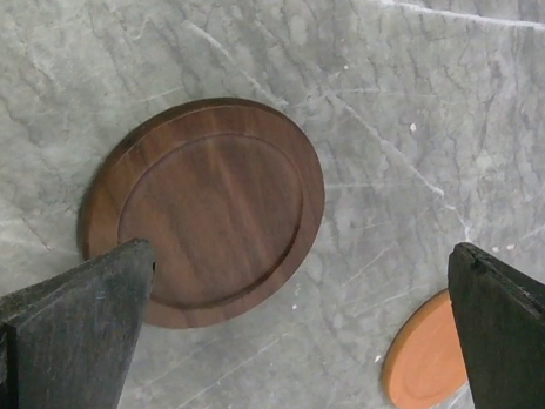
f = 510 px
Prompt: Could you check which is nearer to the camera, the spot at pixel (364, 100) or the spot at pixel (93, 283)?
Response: spot at pixel (93, 283)

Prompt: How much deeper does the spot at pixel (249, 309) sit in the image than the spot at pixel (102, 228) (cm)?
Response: 4.4

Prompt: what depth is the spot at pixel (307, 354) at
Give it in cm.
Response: 25.1

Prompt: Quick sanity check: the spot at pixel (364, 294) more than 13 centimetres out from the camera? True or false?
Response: True

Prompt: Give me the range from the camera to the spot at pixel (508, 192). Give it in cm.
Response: 27.2

